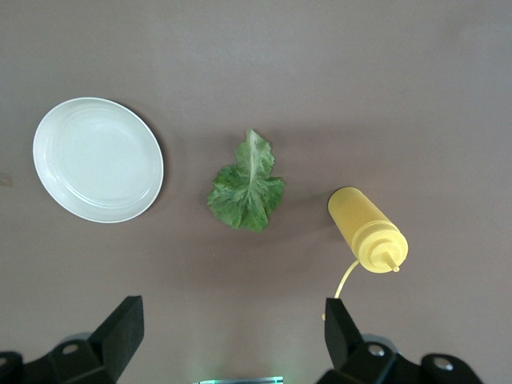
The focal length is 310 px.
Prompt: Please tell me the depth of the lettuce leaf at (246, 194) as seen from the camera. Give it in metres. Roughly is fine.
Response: 0.50 metres

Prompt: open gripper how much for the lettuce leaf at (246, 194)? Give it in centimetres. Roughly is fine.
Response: 11 centimetres

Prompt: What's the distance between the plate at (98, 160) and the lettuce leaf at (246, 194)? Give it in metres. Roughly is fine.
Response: 0.24 metres

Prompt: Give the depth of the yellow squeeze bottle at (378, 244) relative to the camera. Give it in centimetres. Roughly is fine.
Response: 37 centimetres

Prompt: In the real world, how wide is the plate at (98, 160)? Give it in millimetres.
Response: 199 millimetres

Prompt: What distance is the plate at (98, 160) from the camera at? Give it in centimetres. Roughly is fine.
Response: 49 centimetres

